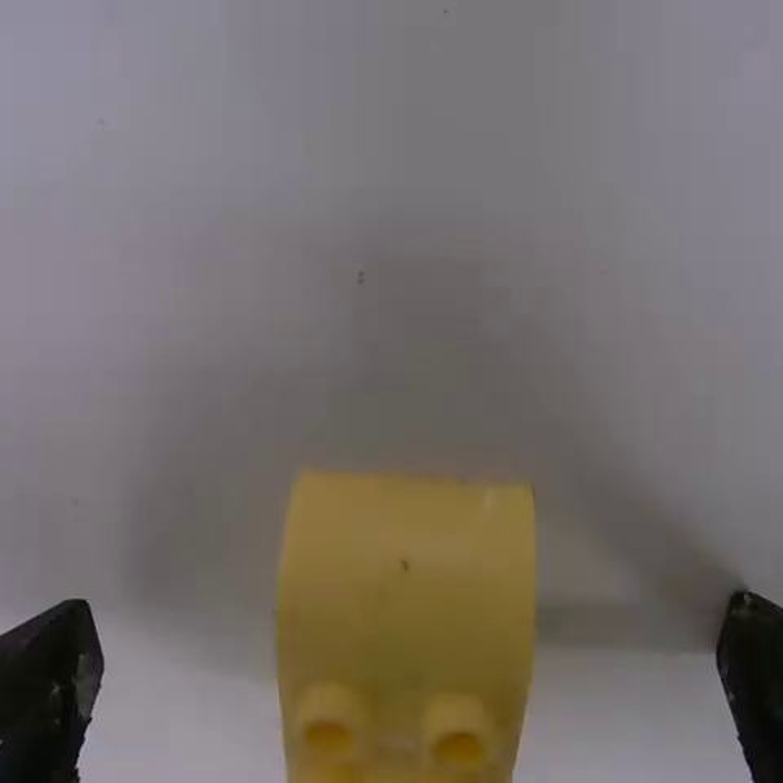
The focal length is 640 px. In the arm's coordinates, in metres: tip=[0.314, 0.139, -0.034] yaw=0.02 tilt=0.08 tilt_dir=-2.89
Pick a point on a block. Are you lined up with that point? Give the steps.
Block: at (405, 606)
Where the gripper would land: (411, 633)
Gap right in the image ≈ 0.000 m
Gap up in the image ≈ 0.016 m
Image right, in the arm's axes = (cos(yaw), sin(yaw)) = (cos(0.02), sin(0.02)) = (1.000, 0.020)
Image up, in the arm's axes = (-sin(yaw), cos(yaw)) = (-0.020, 1.000)
Move = gap right * image right + gap up * image up = 0.000 * (1.000, 0.020) + 0.016 * (-0.020, 1.000) = (0.000, 0.016) m
Target = tip + move = (0.314, 0.139) + (0.000, 0.016) = (0.314, 0.155) m
Distance to move = sqrt(0.000^2 + 0.016^2) = 0.016 m
Lined up (within 0.02 m)? 0.016 < 0.02, so yes
